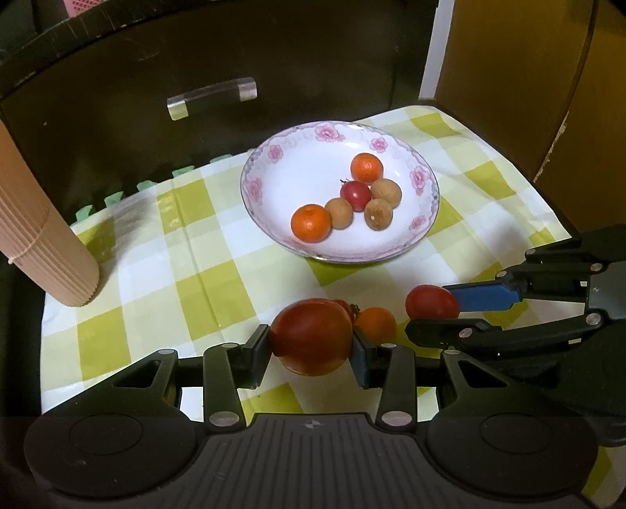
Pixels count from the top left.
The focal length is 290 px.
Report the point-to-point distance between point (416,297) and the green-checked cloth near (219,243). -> 175 millimeters
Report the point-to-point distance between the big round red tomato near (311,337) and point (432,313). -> 76 millimeters
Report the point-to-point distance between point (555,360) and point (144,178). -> 380 millimeters
